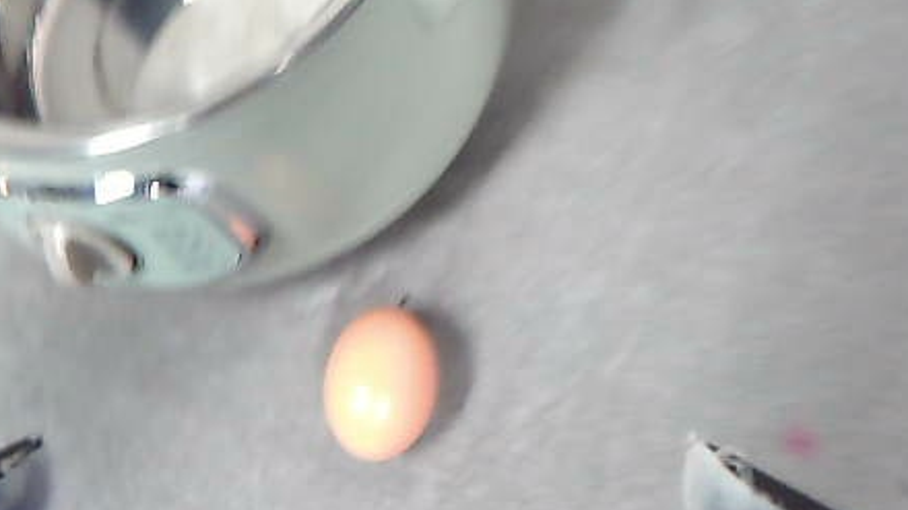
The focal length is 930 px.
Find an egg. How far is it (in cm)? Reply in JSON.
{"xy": [380, 380], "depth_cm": 34.1}
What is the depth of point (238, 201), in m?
0.32
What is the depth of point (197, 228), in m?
0.32
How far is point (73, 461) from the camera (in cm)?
40.3
